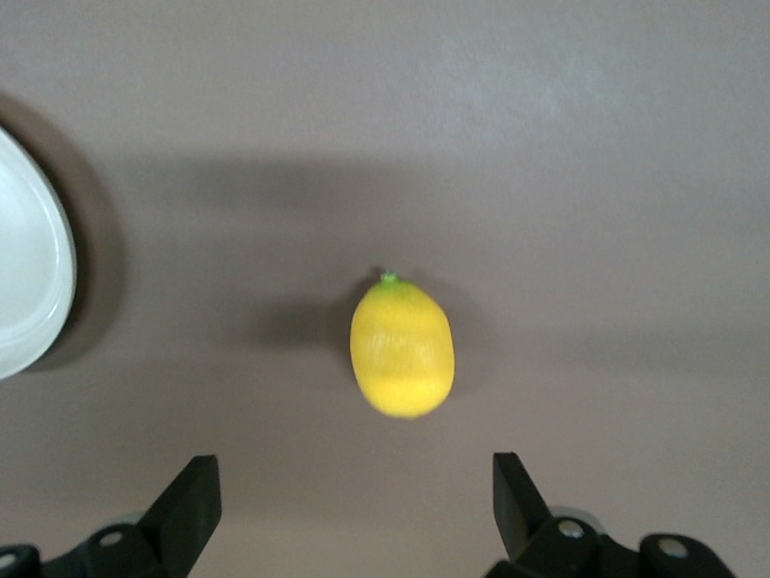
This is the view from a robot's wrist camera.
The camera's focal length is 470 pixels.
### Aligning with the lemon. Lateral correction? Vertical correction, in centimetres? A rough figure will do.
right by 2, up by 1

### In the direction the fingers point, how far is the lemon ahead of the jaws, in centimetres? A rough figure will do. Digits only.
10

